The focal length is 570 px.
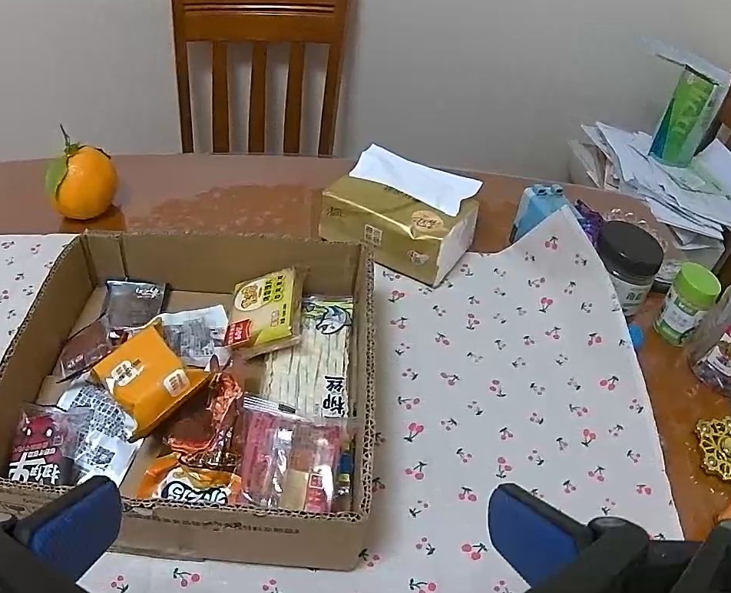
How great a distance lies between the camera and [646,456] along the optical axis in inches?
16.47

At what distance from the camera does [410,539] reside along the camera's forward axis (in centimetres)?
35.2

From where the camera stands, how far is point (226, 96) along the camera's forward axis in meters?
1.205

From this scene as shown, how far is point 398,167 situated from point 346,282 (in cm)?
16.7

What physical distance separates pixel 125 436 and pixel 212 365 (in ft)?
0.258

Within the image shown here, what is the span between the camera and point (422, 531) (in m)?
0.358

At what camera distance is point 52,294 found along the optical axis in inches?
15.66

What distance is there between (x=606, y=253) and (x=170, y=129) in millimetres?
1144

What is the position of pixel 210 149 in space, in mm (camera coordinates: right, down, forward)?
(-362, -356, 1303)

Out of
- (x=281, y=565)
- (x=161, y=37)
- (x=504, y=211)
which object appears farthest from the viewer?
(x=161, y=37)

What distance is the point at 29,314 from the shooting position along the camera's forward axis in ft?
1.199

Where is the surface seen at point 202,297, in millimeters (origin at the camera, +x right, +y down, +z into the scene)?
(-142, 0, 486)

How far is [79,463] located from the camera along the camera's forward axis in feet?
1.103

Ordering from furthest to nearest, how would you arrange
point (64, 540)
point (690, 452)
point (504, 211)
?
point (504, 211) → point (690, 452) → point (64, 540)

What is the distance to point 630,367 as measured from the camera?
462 mm

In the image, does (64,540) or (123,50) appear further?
(123,50)

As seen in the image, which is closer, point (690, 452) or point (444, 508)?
point (444, 508)

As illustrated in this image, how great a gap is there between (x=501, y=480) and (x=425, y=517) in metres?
0.067

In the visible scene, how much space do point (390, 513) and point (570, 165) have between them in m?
1.224

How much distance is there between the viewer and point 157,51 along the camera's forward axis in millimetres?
1188

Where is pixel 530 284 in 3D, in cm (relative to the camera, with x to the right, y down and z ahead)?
(16.7, -1.4, 56.0)

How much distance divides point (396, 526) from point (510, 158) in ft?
4.038

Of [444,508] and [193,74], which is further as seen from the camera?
[193,74]
